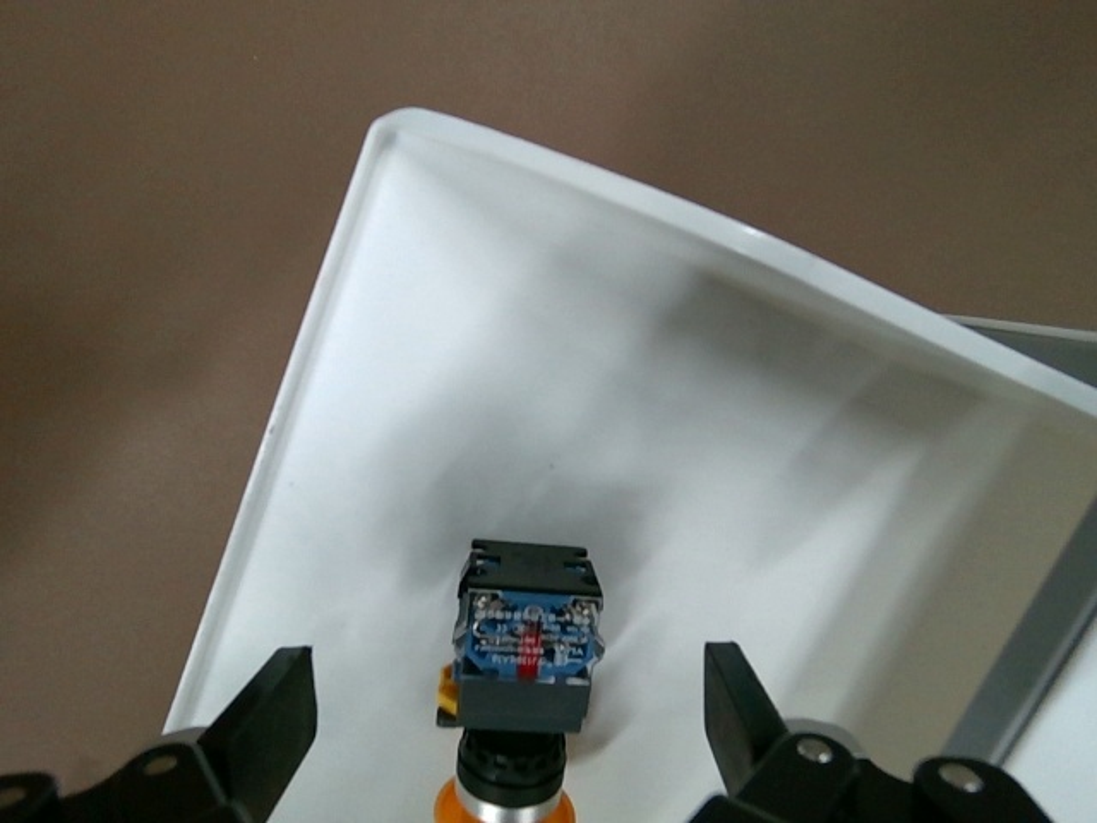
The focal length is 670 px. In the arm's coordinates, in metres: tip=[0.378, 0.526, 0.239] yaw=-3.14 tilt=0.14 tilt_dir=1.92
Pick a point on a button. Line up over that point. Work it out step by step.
Button: at (528, 659)
Spot straight below the gripper: (509, 655)
Error right in the image ≈ 0.004 m
Error up in the image ≈ 0.001 m
Image right, in the arm's axes = (cos(yaw), sin(yaw)) = (cos(-3.14), sin(-3.14)) = (-1.000, -0.002)
Image up, in the arm's axes = (-sin(yaw), cos(yaw)) = (0.002, -1.000)
Move = error right × image right + error up × image up = 0.004 × (-1.000, -0.002) + 0.001 × (0.002, -1.000) = (-0.004, -0.001) m
Goal = tip + move = (0.378, 0.526) + (-0.004, -0.001) = (0.374, 0.525) m
Distance to move = √((-0.004)² + (-0.001)²) = 0.004 m
Lined up to begin with (within 0.02 m)? 0.004 < 0.02, so yes
